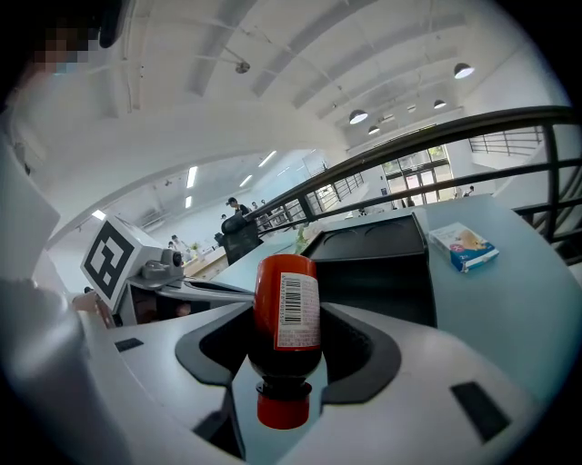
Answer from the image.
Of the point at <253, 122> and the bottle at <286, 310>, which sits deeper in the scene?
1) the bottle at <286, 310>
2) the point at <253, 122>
2) the point at <253, 122>
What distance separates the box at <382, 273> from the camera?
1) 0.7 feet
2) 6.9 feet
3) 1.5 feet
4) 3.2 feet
1) 0.7 feet
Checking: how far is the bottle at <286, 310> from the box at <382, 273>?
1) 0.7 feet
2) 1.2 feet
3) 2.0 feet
1) 0.7 feet
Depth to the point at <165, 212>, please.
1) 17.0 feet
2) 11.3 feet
2) 11.3 feet
